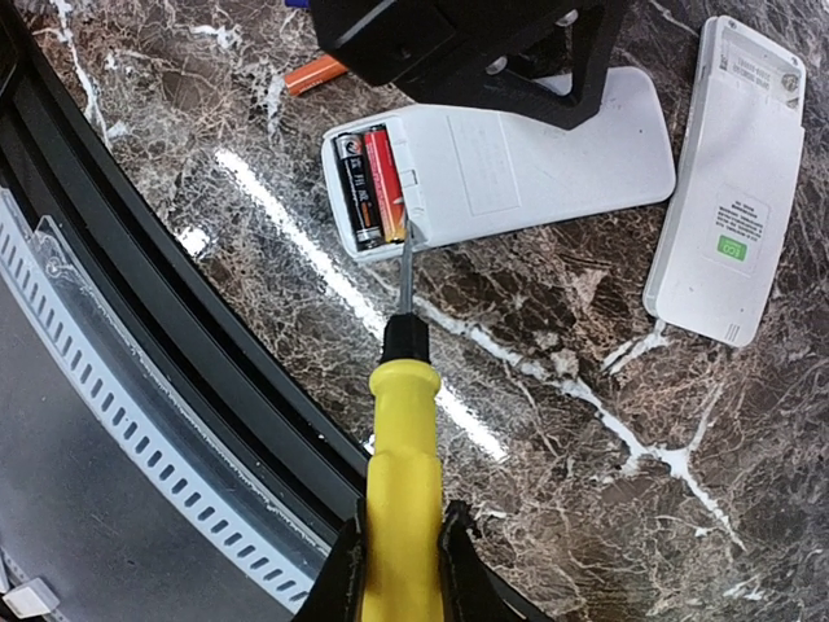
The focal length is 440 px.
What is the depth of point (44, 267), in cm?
20.1
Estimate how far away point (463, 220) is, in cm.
15.5
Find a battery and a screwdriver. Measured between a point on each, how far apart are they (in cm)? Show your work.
Battery: at (364, 214), depth ~ 16.1 cm
Screwdriver: at (404, 493), depth ~ 8.7 cm
Offset across the image ~ 7.5 cm
Depth offset = 16.1 - 8.7 = 7.4 cm
Distance = sqrt(offset across the image**2 + depth offset**2) = sqrt(7.5**2 + 7.4**2) = 10.5 cm
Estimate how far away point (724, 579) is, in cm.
19.1
